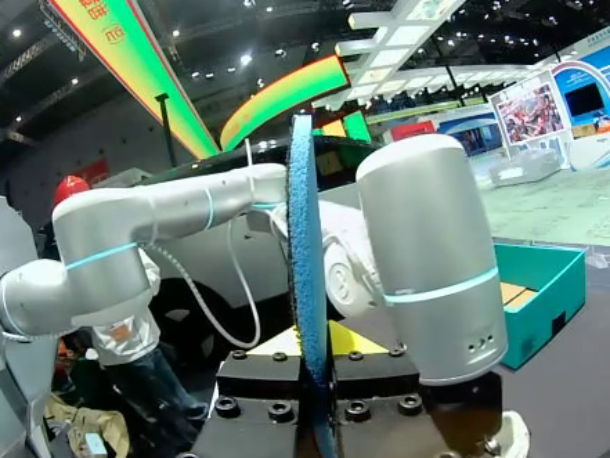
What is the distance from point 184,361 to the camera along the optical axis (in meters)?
2.665

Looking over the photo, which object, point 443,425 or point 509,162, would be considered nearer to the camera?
point 443,425

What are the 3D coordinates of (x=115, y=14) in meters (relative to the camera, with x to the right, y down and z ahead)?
(-3.564, -3.863, 3.440)

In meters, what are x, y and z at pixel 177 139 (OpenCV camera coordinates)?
(-3.149, -2.177, 6.509)

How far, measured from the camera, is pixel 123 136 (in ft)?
19.648

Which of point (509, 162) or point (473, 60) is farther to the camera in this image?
point (473, 60)

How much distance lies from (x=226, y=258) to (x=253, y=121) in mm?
4861

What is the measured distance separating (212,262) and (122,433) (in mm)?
1714

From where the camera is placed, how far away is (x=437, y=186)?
0.182 meters

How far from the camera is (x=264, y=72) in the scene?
6.729 metres

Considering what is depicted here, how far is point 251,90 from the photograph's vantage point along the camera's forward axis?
701.5 cm

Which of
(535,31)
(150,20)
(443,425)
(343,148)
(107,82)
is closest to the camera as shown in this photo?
(443,425)

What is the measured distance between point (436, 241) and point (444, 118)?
832.1cm

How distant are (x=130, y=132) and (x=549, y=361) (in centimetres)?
783.0

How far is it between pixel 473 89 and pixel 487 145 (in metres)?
2.087

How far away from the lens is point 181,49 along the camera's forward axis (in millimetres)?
5304

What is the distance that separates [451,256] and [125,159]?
24.853ft

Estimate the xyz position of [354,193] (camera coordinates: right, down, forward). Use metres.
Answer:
(0.469, -0.340, 2.736)

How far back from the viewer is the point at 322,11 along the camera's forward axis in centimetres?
540.9

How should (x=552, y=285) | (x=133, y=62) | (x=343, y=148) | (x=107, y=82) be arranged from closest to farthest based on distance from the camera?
1. (x=552, y=285)
2. (x=343, y=148)
3. (x=133, y=62)
4. (x=107, y=82)

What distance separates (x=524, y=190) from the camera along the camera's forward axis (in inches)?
186.08

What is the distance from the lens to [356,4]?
17.609 feet
